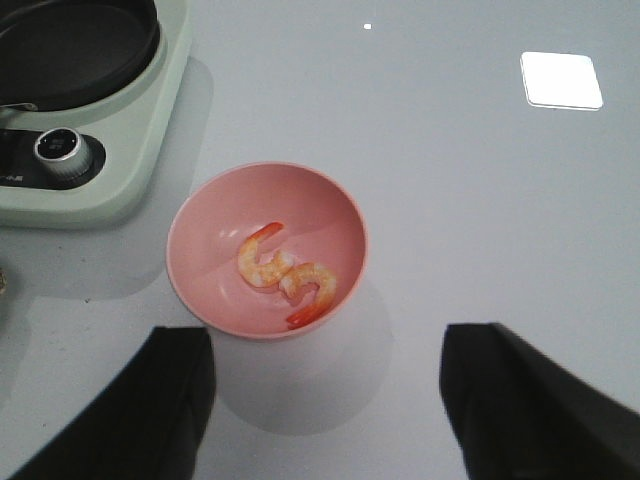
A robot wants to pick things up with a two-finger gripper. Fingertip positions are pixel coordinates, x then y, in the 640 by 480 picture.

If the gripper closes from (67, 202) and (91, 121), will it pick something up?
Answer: Yes

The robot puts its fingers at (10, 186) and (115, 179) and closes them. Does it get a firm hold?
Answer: No

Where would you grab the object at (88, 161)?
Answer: [[29, 179], [103, 142]]

